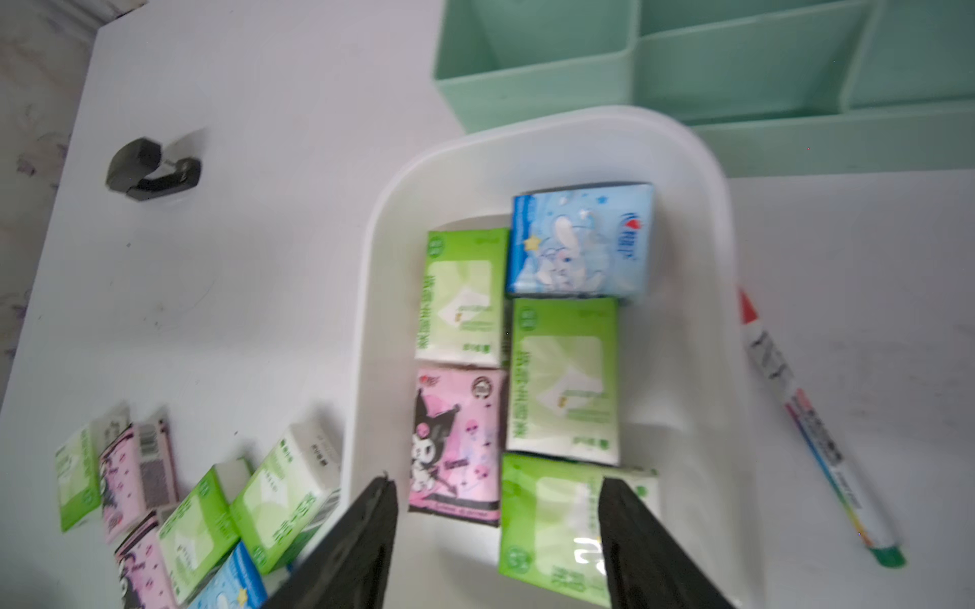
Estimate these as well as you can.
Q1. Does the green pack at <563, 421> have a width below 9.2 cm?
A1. yes

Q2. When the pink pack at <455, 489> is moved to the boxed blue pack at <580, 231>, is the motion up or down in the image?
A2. up

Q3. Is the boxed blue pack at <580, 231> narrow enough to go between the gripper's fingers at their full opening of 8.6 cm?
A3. yes

